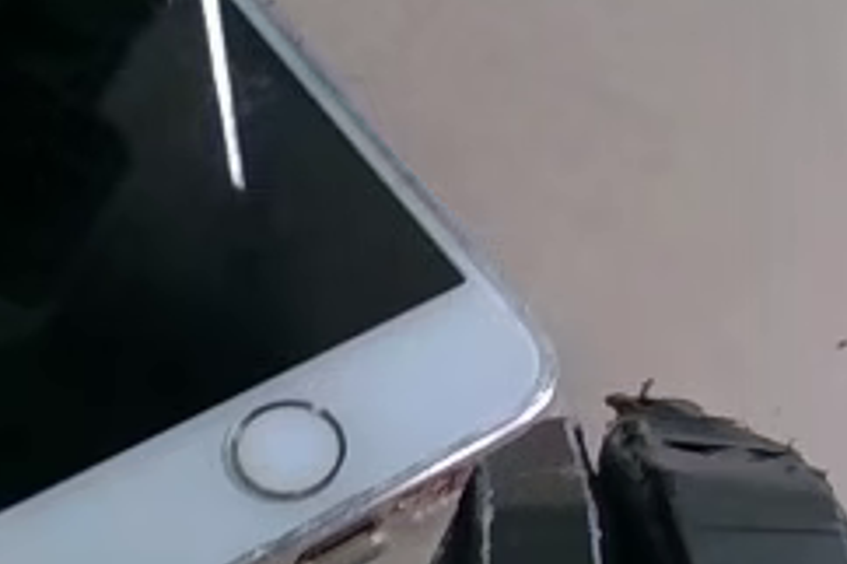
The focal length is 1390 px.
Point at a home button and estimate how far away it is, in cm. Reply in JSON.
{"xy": [285, 453], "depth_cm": 13.2}
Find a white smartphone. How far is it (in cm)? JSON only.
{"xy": [176, 331], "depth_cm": 13.8}
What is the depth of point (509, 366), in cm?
14.0
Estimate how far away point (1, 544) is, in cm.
12.5
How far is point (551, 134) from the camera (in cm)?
17.1
